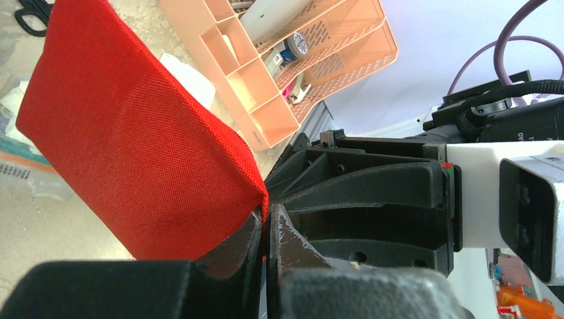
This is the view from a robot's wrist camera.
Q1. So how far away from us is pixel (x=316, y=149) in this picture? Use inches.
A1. Approximately 7.9 in.

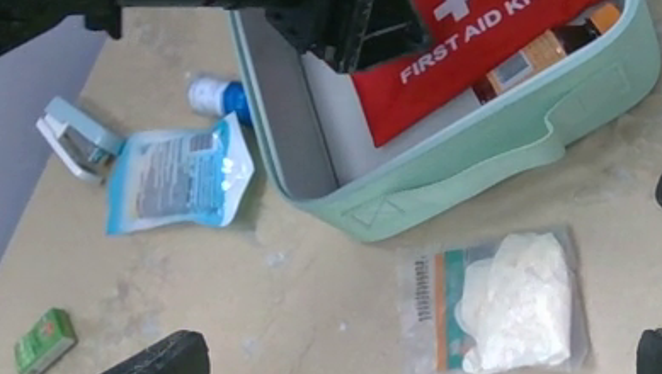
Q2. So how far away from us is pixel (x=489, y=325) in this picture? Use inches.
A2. Approximately 17.8 in.

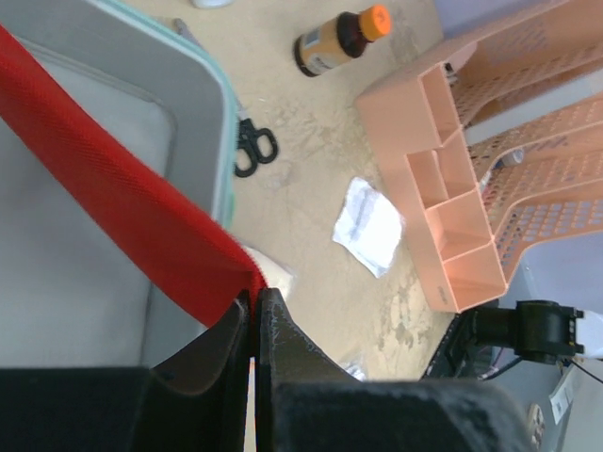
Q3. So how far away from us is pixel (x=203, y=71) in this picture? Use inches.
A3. Approximately 10.3 in.

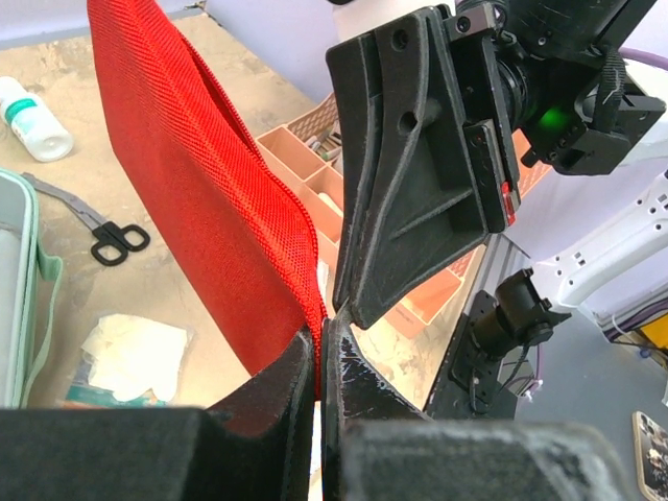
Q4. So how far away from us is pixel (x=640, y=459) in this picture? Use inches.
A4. Approximately 26.2 in.

